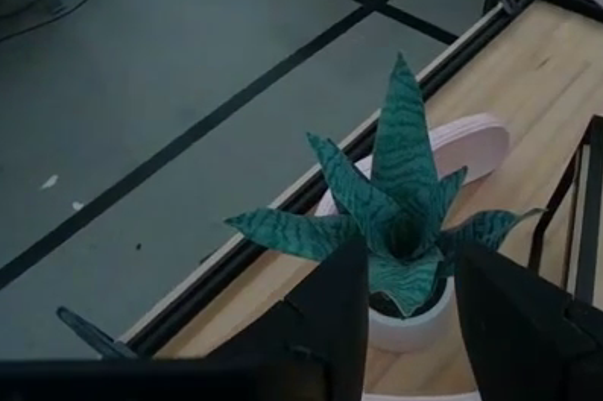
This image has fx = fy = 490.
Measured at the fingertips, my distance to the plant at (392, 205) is 25.3 cm.
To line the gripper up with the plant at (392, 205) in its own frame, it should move 0.7 cm right and 8.7 cm down.
